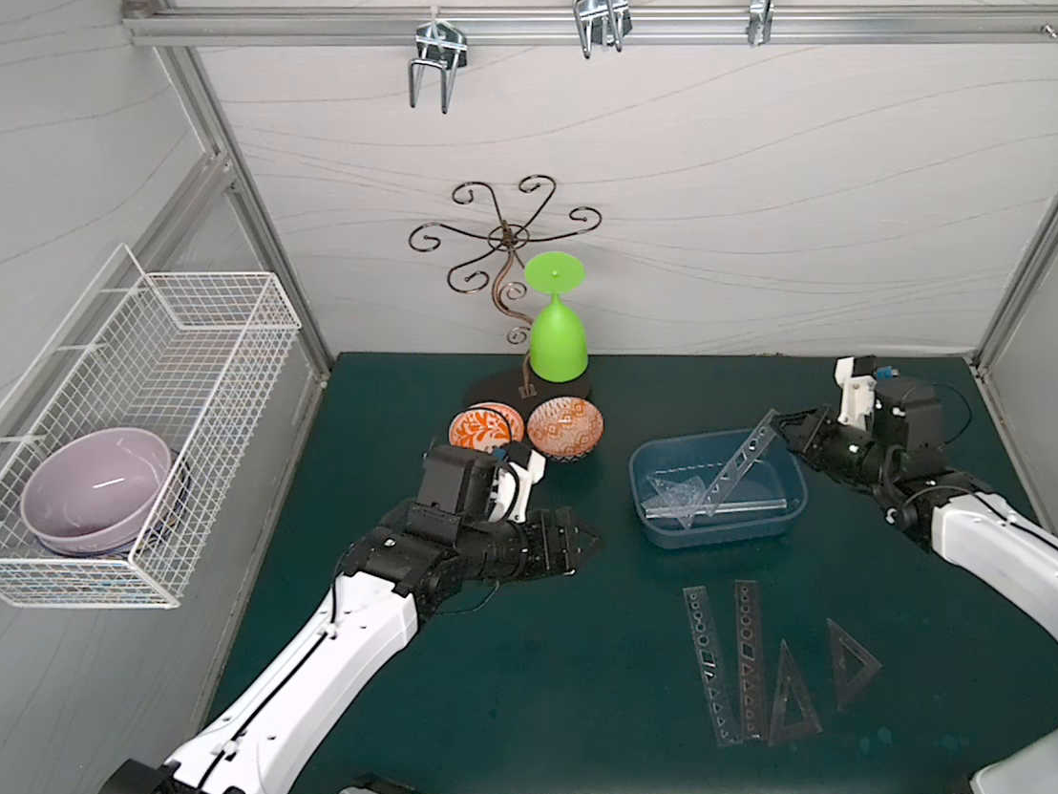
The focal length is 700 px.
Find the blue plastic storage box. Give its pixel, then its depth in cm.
(718, 486), 91.0 cm
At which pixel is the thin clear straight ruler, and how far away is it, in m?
(685, 508), 1.024 m
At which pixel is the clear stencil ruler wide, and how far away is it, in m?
(697, 599), 0.947 m
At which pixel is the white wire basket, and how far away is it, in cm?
(165, 382), 77.0 cm
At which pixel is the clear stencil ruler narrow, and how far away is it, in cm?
(749, 695), 86.8 cm
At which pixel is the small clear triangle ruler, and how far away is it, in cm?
(853, 664), 89.3 cm
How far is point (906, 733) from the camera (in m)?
0.839
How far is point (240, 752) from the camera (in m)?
0.428
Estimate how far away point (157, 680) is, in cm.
82.7
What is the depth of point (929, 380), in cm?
122.3
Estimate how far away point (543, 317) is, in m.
0.919
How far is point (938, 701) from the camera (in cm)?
86.5
